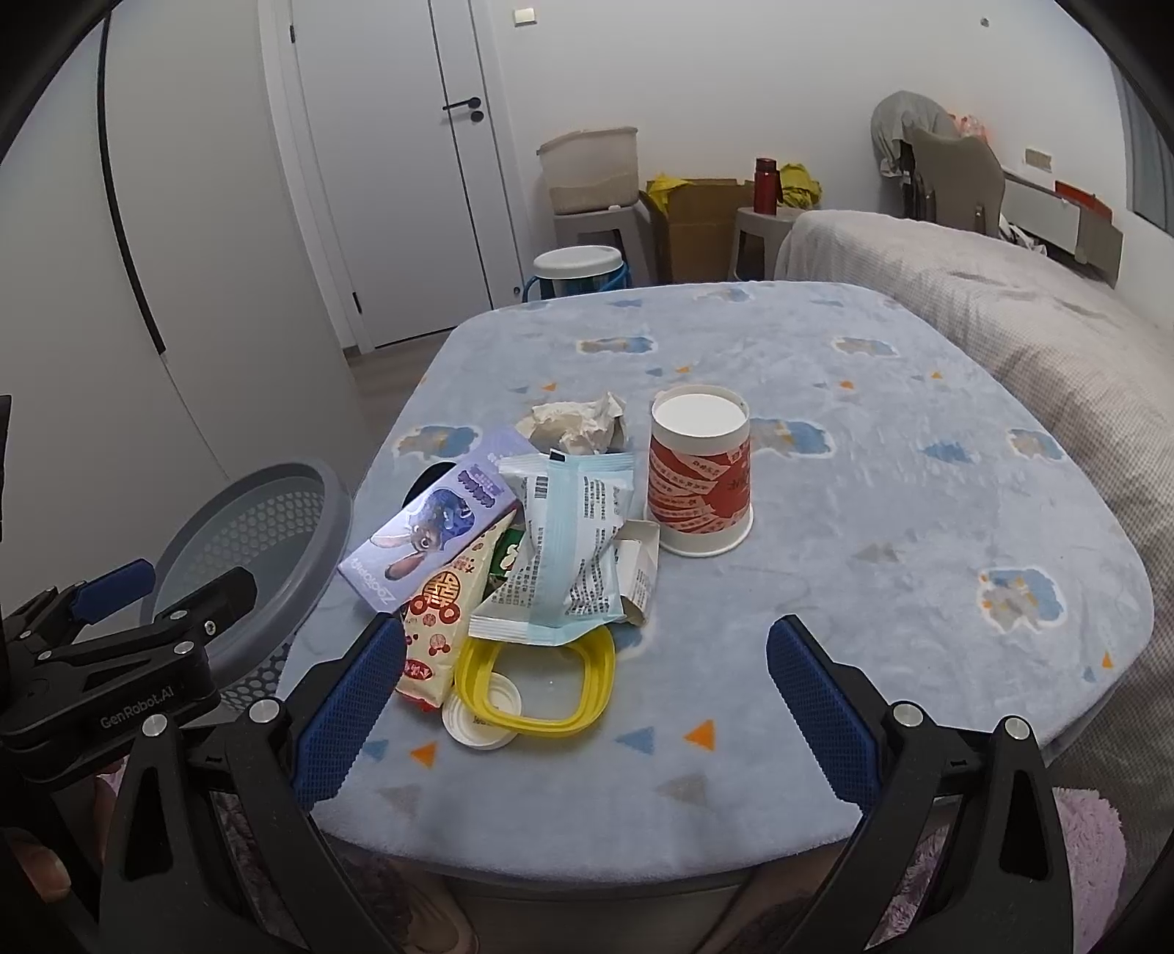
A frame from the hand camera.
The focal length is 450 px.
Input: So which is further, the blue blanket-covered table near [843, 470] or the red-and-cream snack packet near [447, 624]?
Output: blue blanket-covered table
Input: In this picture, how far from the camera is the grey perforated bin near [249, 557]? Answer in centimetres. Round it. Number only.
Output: 41
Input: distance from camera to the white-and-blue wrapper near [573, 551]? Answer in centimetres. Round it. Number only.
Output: 21
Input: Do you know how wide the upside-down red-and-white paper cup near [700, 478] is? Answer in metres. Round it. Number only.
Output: 0.06
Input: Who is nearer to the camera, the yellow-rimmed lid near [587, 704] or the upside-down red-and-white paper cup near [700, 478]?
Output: yellow-rimmed lid
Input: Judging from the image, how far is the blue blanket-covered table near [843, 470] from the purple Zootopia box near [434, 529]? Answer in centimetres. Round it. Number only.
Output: 29
